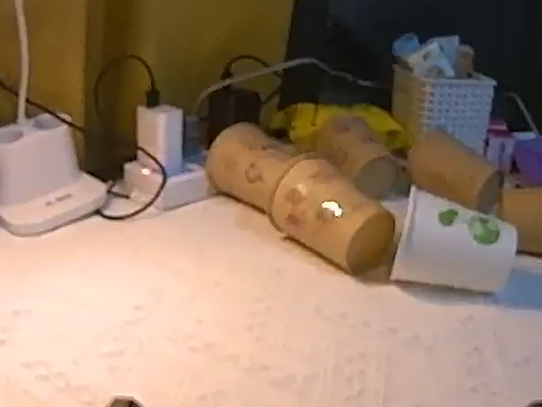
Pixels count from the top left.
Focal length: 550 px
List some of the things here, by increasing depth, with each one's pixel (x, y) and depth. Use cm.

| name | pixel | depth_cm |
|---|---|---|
| white paper cup | [444, 242] | 38.0 |
| brown paper cup | [314, 204] | 40.0 |
| brown paper cup | [245, 163] | 48.2 |
| white power strip | [141, 182] | 50.0 |
| brown paper cup | [440, 165] | 53.4 |
| brown paper cup | [349, 144] | 54.2 |
| white plastic basket | [459, 107] | 61.0 |

